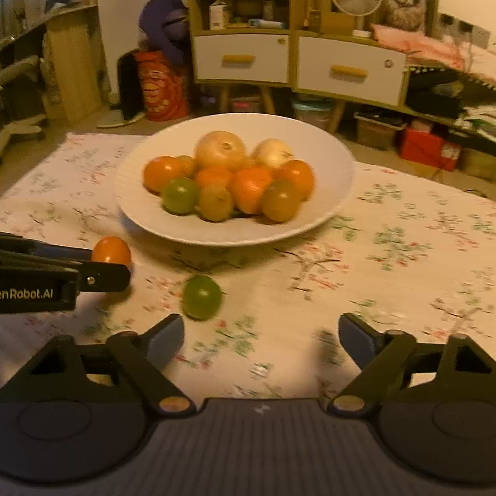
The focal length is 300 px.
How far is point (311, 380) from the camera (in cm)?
15.2
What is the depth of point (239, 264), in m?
0.212
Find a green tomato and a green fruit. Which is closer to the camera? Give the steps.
Green tomato: pixel (202, 294), depth: about 17.8 cm
Green fruit: pixel (216, 199), depth: about 21.2 cm
Comparison: 17.8 < 21.2
Closer: green tomato
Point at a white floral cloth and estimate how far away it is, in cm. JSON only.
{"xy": [425, 258], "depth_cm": 21.3}
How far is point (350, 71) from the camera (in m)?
0.813
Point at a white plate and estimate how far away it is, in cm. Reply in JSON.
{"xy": [330, 160], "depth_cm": 25.9}
